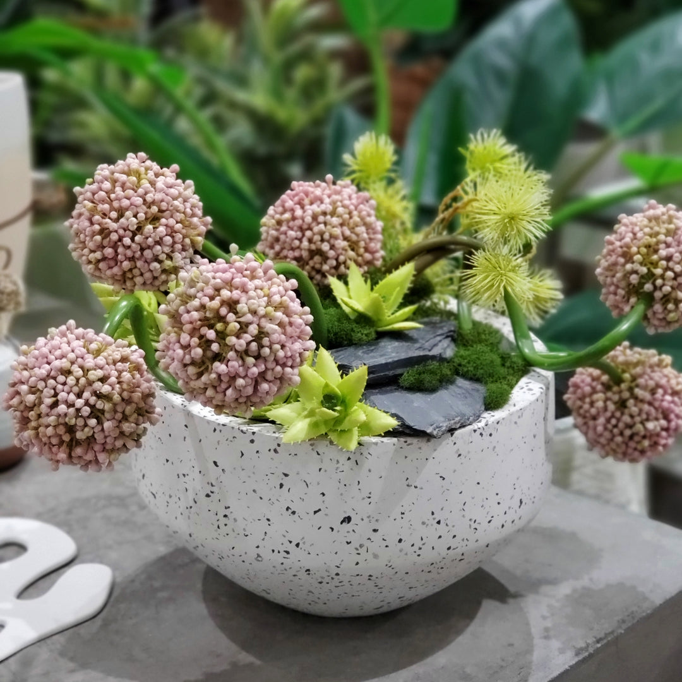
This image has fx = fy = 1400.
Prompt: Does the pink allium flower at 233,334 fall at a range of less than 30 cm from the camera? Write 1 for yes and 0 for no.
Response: 0

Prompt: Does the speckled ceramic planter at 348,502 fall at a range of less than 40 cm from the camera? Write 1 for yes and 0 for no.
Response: 0

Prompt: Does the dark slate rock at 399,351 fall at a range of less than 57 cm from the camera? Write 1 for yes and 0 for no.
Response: 0

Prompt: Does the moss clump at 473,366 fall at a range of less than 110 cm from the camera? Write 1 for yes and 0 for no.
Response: 1

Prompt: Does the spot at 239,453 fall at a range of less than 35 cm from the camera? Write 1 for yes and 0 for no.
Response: 0

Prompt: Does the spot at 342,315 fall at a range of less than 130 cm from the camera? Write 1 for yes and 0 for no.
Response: 1

